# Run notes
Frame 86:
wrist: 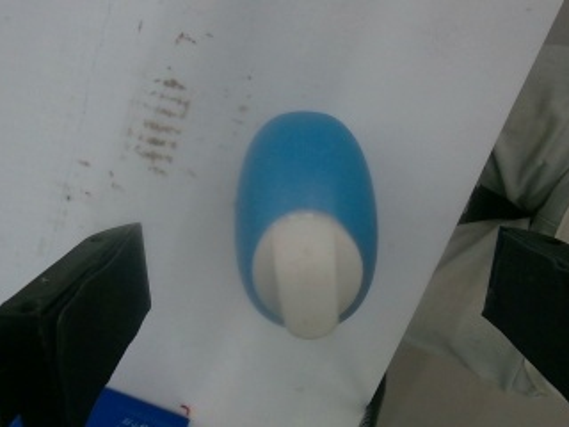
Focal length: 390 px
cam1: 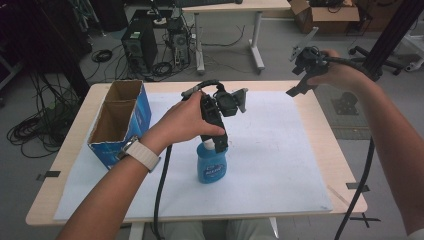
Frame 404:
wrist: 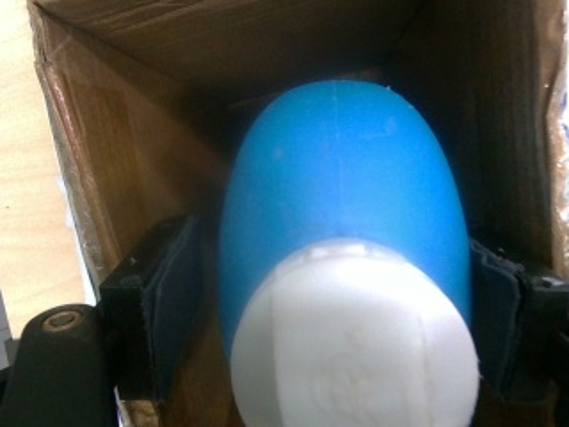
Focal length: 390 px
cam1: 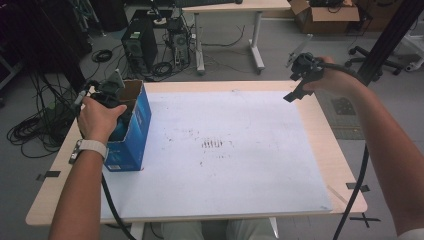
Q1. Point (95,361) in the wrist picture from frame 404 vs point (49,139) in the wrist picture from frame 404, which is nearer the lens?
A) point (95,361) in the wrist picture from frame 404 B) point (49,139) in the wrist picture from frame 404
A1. A) point (95,361) in the wrist picture from frame 404

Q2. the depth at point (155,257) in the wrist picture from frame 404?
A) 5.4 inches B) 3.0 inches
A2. B) 3.0 inches

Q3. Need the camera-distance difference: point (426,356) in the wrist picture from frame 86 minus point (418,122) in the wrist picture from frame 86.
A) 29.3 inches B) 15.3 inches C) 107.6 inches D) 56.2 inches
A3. A) 29.3 inches

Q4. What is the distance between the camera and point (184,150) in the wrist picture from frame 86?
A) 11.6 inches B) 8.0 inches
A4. A) 11.6 inches

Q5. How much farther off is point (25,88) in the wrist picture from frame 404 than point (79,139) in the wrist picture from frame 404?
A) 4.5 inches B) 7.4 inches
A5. B) 7.4 inches

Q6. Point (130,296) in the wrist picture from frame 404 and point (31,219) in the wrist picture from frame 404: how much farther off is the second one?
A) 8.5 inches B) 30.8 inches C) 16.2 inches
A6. A) 8.5 inches

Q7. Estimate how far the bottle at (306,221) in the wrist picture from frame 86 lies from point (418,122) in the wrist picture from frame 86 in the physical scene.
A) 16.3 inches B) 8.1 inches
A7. B) 8.1 inches

